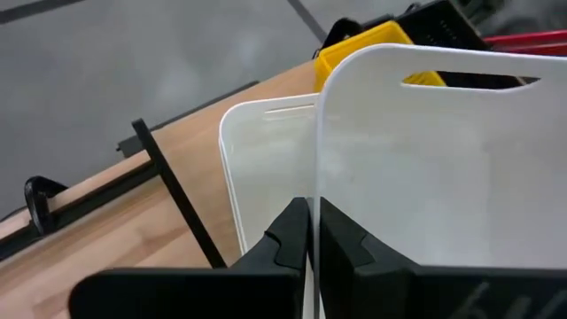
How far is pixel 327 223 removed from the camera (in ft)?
0.26

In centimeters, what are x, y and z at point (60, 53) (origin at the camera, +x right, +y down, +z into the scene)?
(-105.5, -50.8, 133.1)

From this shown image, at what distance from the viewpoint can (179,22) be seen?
4.943ft

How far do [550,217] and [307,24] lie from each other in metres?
1.73

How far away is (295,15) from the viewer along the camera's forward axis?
167.2 cm

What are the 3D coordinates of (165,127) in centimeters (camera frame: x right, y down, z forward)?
(-13.3, -3.8, 31.6)

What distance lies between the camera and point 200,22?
1.53 meters

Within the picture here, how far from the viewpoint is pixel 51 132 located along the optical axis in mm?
1214

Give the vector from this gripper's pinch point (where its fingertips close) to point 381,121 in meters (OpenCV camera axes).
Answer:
(0.041, -0.040, 0.044)

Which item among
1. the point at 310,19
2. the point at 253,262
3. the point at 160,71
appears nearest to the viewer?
the point at 253,262

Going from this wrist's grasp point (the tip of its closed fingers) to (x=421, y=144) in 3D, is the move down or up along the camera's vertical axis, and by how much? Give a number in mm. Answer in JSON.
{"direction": "up", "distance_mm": 28}

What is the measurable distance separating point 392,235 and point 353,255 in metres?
0.10

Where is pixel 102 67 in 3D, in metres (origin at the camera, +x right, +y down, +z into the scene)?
(-0.869, -0.446, 1.348)

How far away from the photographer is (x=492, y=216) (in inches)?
6.47

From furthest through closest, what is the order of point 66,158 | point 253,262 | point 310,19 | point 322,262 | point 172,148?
1. point 310,19
2. point 66,158
3. point 172,148
4. point 322,262
5. point 253,262

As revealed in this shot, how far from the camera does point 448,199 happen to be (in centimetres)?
16.1

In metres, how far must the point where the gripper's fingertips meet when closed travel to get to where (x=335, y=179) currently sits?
0.05

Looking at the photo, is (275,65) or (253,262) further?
(275,65)

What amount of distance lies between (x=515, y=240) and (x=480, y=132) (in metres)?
0.06

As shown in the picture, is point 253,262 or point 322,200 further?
point 322,200

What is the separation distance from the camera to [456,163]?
0.533 feet

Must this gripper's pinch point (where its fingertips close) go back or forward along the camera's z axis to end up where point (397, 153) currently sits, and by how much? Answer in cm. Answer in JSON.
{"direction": "forward", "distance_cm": 4.8}

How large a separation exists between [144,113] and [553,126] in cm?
142.2

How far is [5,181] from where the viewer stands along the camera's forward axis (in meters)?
1.12

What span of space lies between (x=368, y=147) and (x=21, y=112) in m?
1.59

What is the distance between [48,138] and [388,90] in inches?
59.07

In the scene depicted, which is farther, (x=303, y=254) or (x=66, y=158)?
(x=66, y=158)
